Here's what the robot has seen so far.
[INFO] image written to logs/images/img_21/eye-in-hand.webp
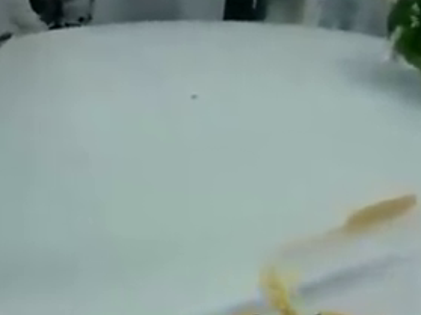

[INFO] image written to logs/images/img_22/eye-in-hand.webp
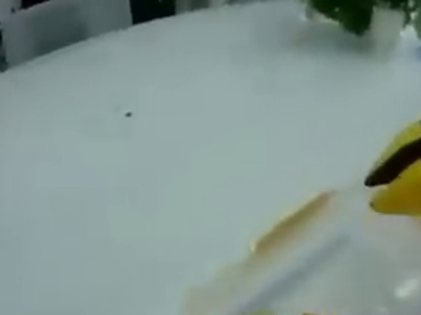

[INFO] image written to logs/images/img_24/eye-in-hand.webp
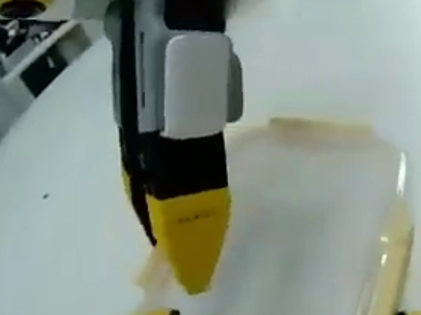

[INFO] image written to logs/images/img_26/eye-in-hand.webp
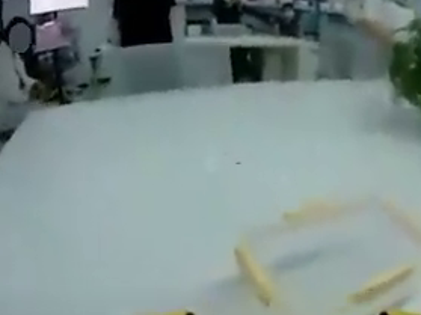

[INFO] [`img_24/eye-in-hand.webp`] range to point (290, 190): 0.25 m
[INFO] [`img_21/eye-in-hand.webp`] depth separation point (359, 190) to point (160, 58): 0.35 m
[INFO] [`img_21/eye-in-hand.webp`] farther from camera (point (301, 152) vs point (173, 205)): point (301, 152)
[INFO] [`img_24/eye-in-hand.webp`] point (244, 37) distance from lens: 0.52 m
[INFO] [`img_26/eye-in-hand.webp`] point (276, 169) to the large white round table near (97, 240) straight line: 0.34 m
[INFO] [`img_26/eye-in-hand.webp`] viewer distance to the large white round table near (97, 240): 0.43 m
